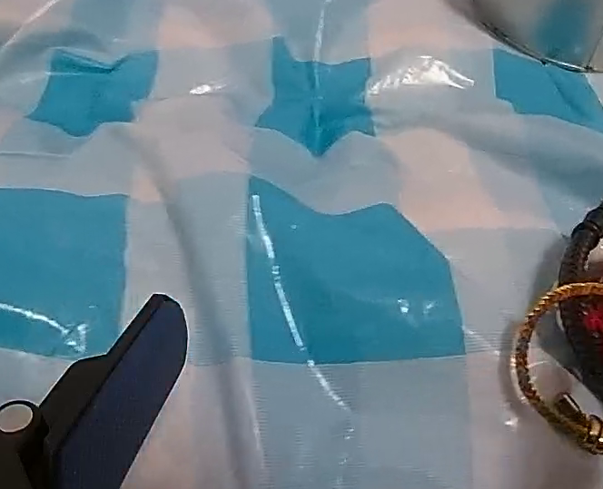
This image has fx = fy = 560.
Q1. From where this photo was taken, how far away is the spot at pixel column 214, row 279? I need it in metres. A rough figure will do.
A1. 0.15

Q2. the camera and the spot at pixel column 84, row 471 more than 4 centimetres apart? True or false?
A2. true

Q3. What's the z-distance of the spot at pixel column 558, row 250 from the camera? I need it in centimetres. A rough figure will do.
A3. 17

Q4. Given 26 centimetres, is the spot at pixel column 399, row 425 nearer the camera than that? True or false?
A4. true

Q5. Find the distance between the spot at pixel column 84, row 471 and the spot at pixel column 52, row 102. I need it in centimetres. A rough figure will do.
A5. 20

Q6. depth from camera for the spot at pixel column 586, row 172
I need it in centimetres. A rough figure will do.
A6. 19

